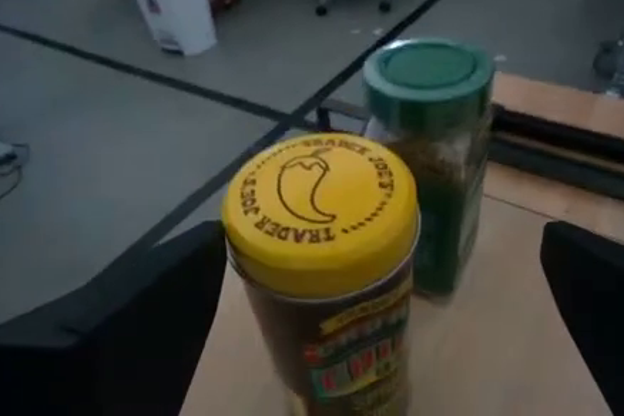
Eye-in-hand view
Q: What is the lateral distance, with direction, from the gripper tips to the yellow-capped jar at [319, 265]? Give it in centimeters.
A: Left 1.5 cm.
